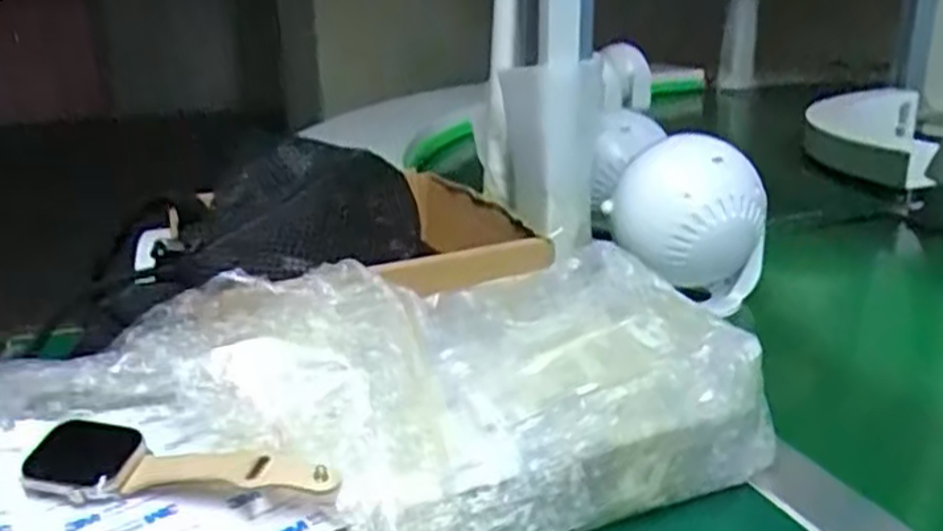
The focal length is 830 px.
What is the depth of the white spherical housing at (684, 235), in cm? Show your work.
Endpoints: (618, 178), (760, 277)
Real size ≈ 12.3 cm
Size in pixels = √((760 - 618)² + (277 - 178)²) = 173 px
Distance from the camera = focal length · real size / size in pixels = 830 · 12.3 / 173 = 59.0 cm
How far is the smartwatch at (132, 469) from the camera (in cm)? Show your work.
Endpoints: (19, 473), (336, 473)
Real size ≈ 12.4 cm
Size in pixels = 336 - 19 = 317 px
Distance from the camera = focal length · real size / size in pixels = 830 · 12.4 / 317 = 32.5 cm
